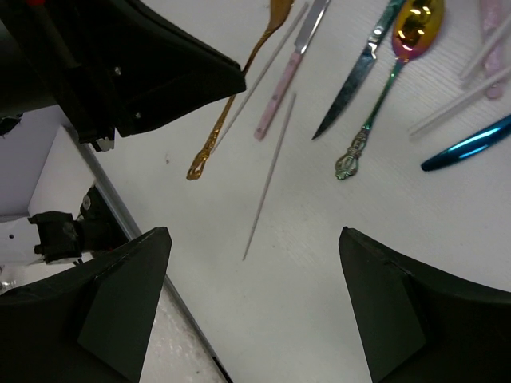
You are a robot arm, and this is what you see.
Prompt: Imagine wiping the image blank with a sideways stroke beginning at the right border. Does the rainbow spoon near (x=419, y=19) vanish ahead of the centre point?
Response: yes

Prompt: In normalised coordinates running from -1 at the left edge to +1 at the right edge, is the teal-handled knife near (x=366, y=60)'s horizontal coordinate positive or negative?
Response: positive

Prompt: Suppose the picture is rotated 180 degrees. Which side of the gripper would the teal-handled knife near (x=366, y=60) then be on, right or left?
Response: left

